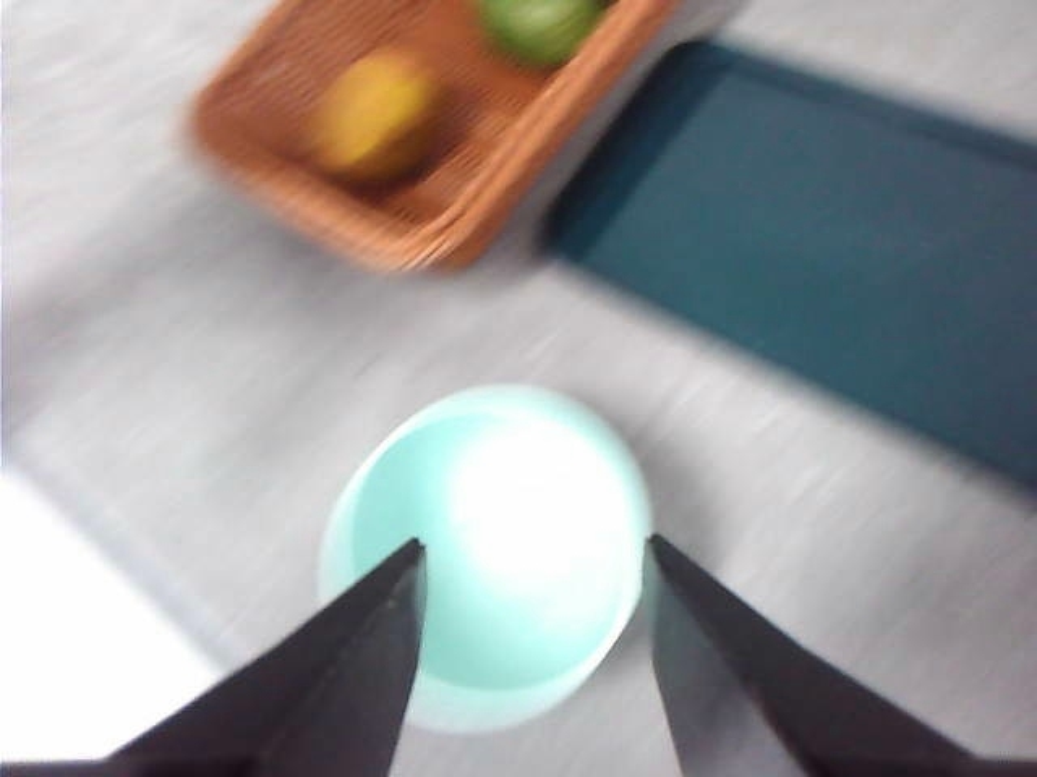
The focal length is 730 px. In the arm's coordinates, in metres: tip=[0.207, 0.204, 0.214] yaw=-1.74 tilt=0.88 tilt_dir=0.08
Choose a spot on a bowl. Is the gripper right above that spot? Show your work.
Bowl: pixel (488, 552)
Spot straight below the gripper: (667, 675)
Gap right in the image ≈ -0.074 m
Gap up in the image ≈ 0.051 m
Image right, in the arm's axes = (cos(yaw), sin(yaw)) = (cos(-1.74), sin(-1.74)) = (-0.168, -0.986)
Image up, in the arm's axes = (-sin(yaw), cos(yaw)) = (0.986, -0.168)
Move = gap right × image right + gap up × image up = -0.074 × (-0.168, -0.986) + 0.051 × (0.986, -0.168) = (0.063, 0.064) m
Goal = tip + move = (0.207, 0.204) + (0.063, 0.064) = (0.270, 0.268) m
Length of the move = √(0.063² + 0.064²) = 0.090 m
Lined up (within 0.02 m)? 0.090 ≥ 0.02, so no
